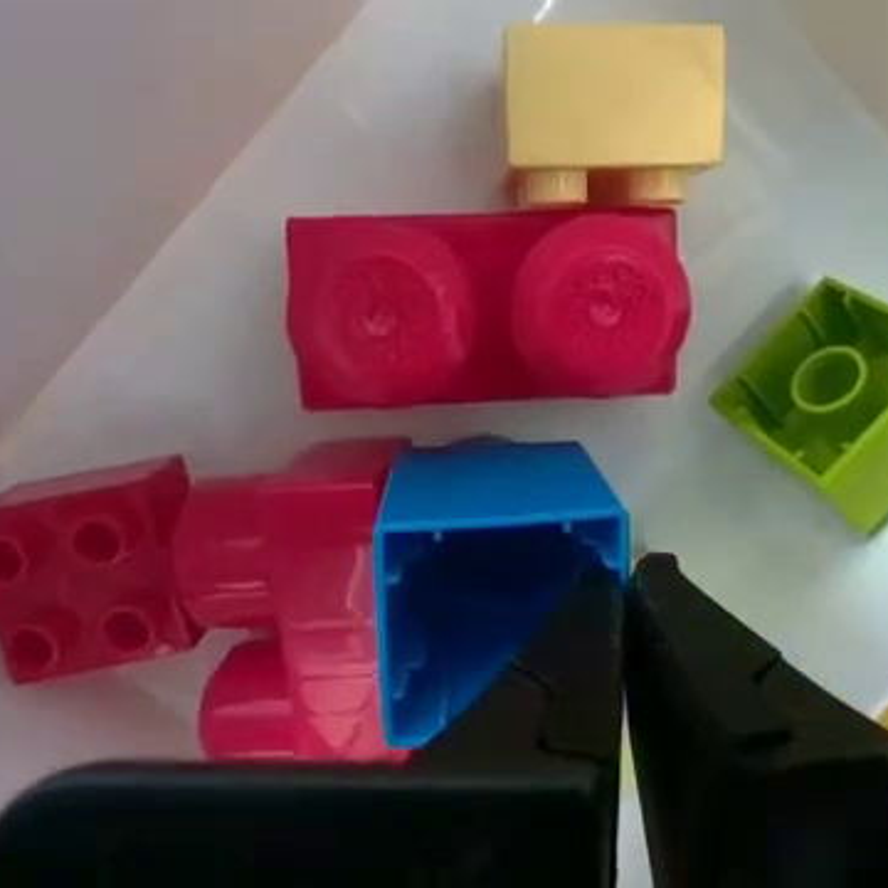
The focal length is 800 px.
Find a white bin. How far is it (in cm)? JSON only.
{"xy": [28, 176], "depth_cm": 9.8}
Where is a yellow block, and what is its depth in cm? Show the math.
Location: (610, 85)
Opposite edges: (506, 114), (723, 114)
Span in pixels = 723 - 506 = 217 px
Actual span ~ 3.1 cm
Distance from the camera = focal length * actual span / span in pixels = 800 * 3.1 / 217 = 11.4 cm
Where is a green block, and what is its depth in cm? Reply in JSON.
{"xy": [857, 393], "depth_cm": 13.0}
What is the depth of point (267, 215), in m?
0.14
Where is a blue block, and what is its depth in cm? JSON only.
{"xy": [499, 519], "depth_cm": 10.5}
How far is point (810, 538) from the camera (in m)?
0.15
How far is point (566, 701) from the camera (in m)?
0.07
